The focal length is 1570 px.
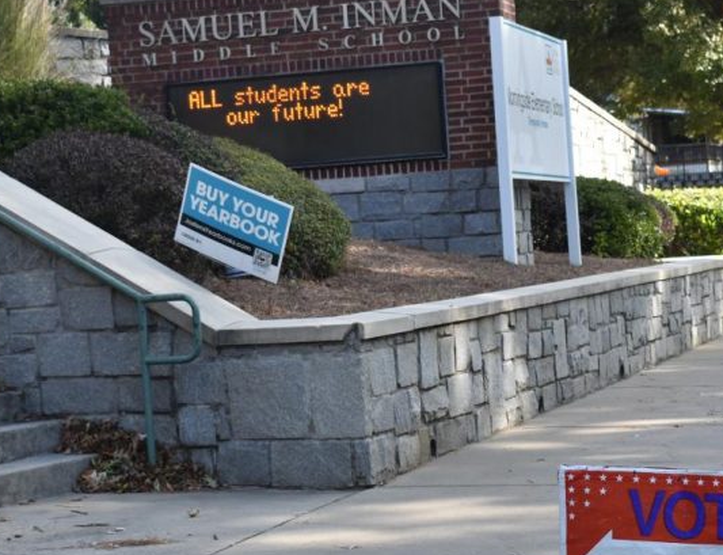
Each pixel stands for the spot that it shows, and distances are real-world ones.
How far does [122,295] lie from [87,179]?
160cm

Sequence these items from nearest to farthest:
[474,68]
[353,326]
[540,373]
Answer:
[353,326], [540,373], [474,68]

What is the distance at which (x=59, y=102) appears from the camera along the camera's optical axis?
11425 mm

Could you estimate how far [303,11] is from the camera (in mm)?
14751

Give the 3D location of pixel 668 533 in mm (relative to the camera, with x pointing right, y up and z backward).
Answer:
(804, -672, -4073)

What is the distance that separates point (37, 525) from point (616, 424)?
4368 millimetres

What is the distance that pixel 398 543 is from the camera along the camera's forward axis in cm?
706

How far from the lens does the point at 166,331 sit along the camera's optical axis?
879 cm

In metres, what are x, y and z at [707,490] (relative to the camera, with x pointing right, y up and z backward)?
(0.90, -0.55, -4.05)

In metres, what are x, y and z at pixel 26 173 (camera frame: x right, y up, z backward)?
(-2.21, 0.69, -10.49)

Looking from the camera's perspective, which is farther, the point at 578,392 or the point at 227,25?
the point at 227,25

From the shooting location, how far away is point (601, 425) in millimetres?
10532

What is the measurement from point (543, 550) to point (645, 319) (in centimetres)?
796

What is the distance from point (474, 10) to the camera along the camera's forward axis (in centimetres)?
1439

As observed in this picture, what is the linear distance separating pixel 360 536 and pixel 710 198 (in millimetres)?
14461

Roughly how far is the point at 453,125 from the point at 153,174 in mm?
4882

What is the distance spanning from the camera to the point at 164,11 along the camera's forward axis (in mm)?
15084

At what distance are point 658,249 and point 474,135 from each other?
4.47m

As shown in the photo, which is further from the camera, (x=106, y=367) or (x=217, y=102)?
(x=217, y=102)

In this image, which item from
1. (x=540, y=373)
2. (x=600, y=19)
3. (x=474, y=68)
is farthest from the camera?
(x=600, y=19)

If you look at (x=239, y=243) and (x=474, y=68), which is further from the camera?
(x=474, y=68)

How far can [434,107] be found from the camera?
14.5m

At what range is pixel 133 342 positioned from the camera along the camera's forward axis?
8928 mm
